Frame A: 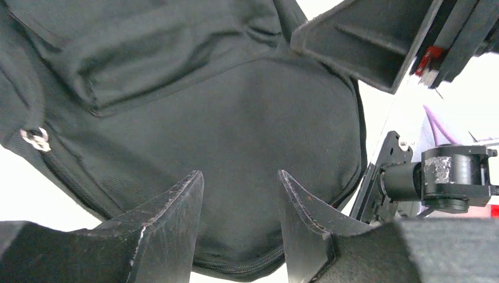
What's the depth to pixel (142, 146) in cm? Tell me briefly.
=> Its depth is about 20.3 cm.
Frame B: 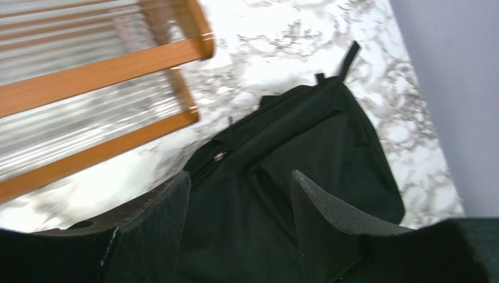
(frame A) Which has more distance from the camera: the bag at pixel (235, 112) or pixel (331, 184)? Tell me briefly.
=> pixel (331, 184)
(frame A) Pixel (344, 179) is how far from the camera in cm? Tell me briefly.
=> Somewhere near 30.7 cm.
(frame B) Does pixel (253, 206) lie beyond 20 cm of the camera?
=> yes
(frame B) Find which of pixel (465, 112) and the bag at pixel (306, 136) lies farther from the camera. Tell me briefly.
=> My answer is pixel (465, 112).
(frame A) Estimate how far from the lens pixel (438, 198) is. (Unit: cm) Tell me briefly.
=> Approximately 33.9 cm.
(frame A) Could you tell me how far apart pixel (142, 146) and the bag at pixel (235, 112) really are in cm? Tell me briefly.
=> 9.7 cm
